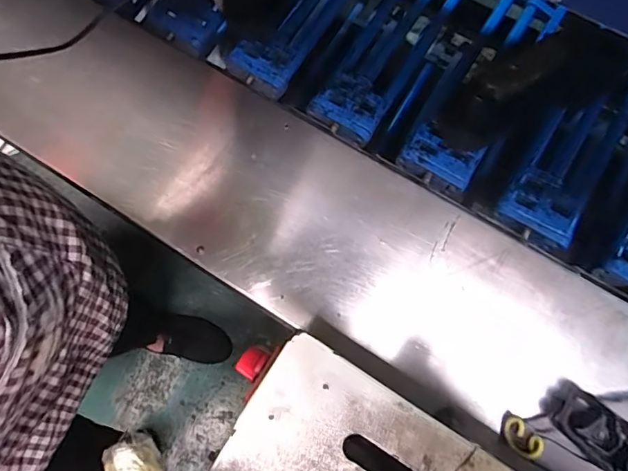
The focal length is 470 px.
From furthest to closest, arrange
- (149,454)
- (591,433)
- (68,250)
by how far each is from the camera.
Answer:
1. (591,433)
2. (68,250)
3. (149,454)

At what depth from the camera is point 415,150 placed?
0.62 metres

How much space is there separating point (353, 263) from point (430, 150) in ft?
0.63

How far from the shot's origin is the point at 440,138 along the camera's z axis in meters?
0.64

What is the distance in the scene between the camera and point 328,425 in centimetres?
37.5

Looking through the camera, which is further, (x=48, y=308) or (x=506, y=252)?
(x=506, y=252)

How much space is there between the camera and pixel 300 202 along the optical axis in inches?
22.80

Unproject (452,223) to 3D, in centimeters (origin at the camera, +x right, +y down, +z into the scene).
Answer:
(16.5, -1.5, 57.7)

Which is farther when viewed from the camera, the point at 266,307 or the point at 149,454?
the point at 266,307

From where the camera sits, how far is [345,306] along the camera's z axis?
1.809 ft

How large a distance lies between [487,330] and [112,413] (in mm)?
977

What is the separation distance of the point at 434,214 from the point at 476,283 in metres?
0.09

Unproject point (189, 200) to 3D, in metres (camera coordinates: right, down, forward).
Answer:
(-0.156, -0.043, 0.585)

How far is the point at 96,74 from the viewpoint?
0.64 meters

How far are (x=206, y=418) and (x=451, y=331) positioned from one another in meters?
0.84

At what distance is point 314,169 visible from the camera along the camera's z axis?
23.02 inches

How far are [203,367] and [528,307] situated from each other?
2.900 feet

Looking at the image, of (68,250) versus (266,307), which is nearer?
(68,250)

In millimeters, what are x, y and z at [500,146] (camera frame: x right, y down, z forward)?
(313, -150, 815)

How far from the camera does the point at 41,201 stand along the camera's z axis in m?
0.42

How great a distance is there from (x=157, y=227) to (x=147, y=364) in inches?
29.71

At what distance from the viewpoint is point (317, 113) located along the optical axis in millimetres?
639

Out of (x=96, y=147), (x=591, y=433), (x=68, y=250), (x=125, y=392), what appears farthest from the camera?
(x=125, y=392)
